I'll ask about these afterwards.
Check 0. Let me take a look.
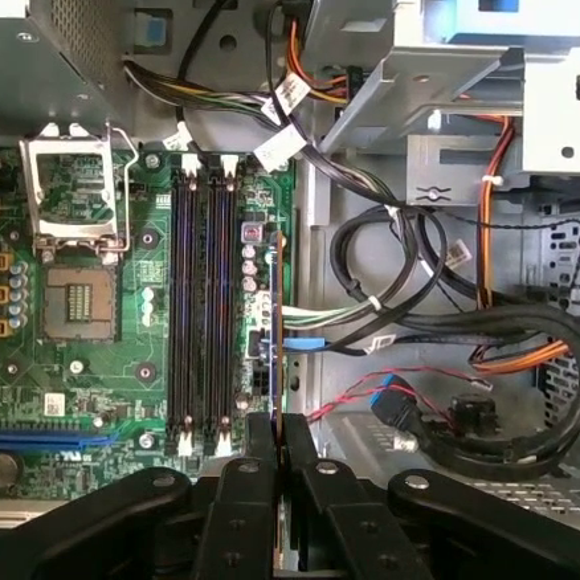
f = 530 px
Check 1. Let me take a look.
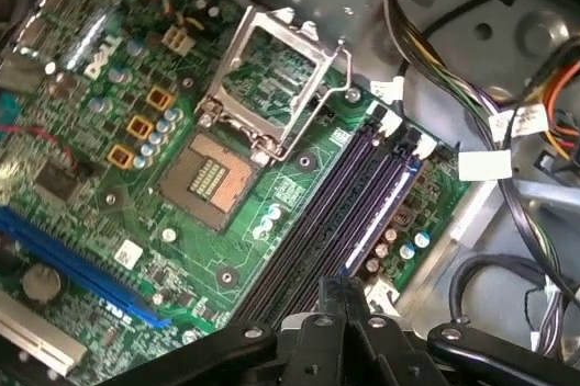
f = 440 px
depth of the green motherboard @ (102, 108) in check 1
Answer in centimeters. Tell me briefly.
Its depth is about 22.5 cm.
